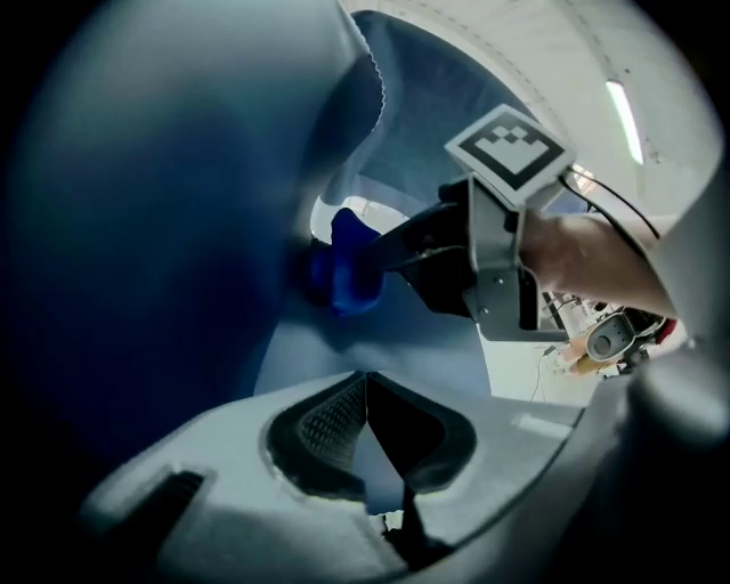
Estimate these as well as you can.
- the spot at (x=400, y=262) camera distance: 14.0cm
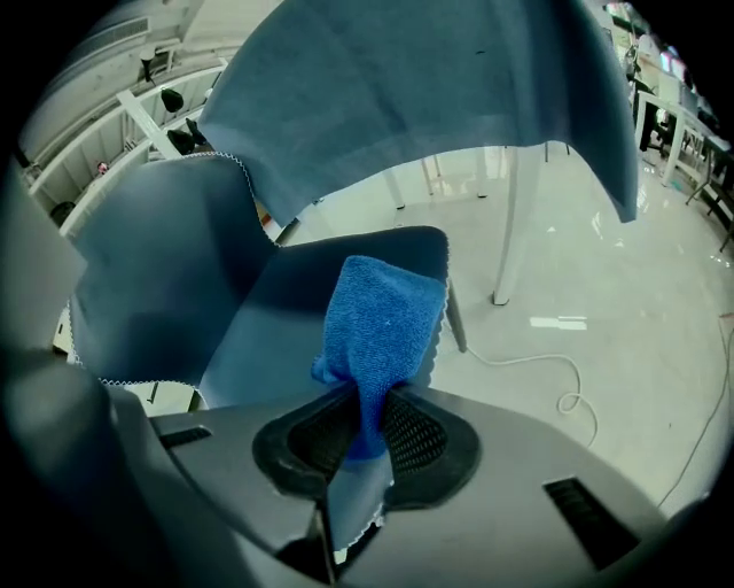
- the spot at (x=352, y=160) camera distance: 25.9cm
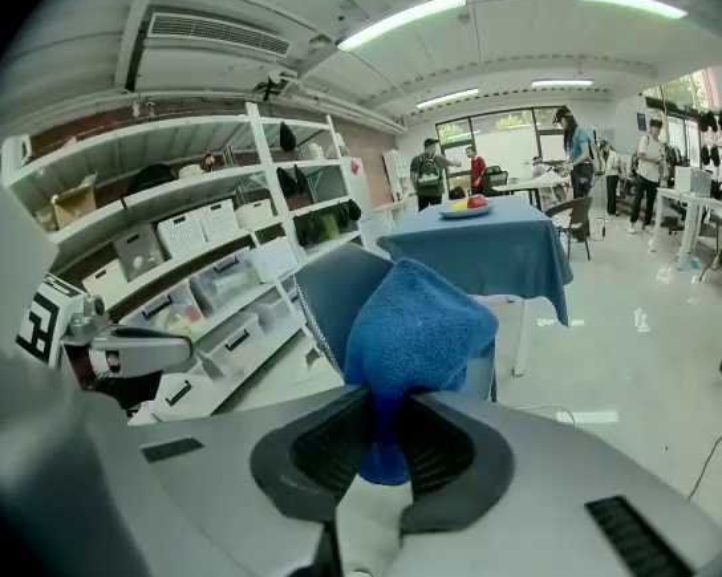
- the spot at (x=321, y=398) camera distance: 8.4cm
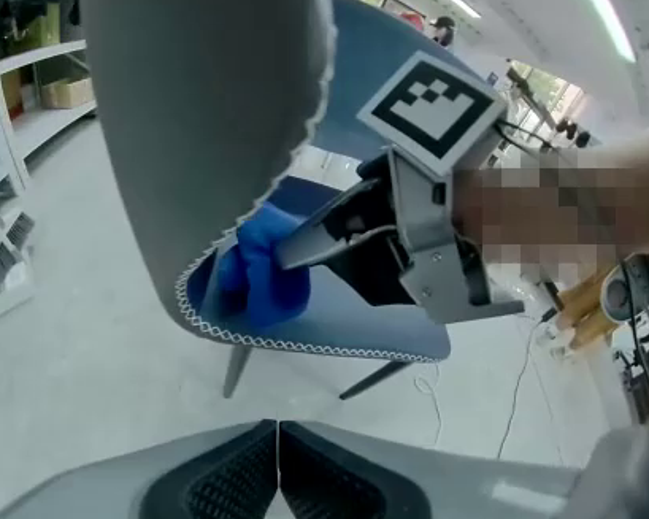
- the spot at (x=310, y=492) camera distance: 6.7cm
